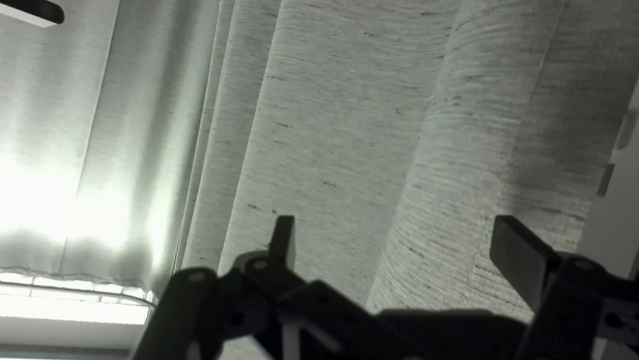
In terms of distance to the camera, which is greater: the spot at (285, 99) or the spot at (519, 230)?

spot at (285, 99)

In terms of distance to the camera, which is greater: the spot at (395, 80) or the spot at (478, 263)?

spot at (395, 80)

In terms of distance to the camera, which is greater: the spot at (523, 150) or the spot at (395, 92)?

spot at (395, 92)

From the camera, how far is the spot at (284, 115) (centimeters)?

34.3

